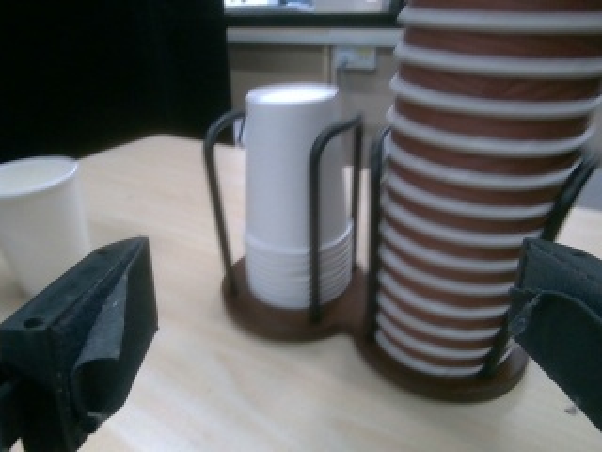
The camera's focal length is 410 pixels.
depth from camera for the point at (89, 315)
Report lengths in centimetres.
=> About 7 cm
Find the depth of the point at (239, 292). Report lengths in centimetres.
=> About 29 cm
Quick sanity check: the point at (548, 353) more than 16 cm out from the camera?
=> Nope
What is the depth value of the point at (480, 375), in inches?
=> About 9 in
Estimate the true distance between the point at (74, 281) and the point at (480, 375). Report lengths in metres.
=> About 0.21 m
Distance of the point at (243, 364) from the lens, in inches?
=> About 10 in
